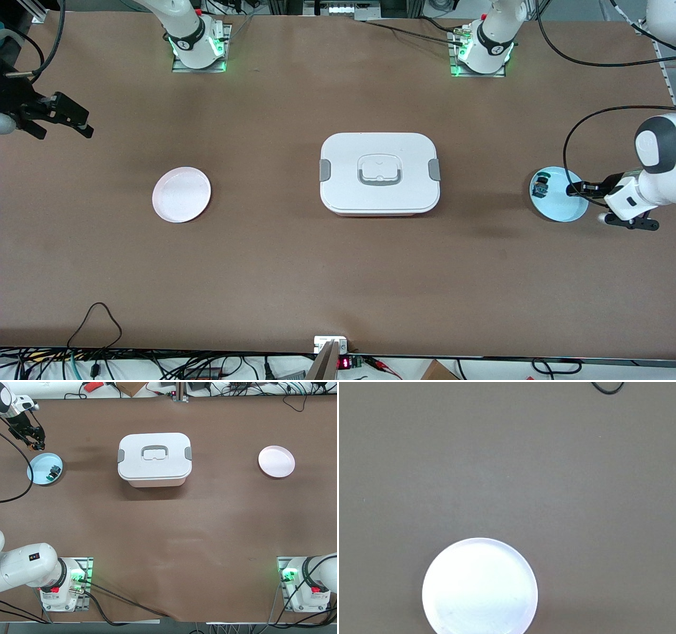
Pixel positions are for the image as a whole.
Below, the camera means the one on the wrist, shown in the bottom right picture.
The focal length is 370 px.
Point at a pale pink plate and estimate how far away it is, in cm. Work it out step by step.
Position in the image: (480, 595)
Edge pixels: (422, 595), (538, 595)
Apparent span = 538 - 422 = 116 px
True span: about 18.7 cm
Depth = focal length * true span / apparent span = 370 * 18.7 / 116 = 59.6 cm
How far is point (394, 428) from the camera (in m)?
0.606
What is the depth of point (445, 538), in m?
0.608
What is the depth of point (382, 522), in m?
0.613
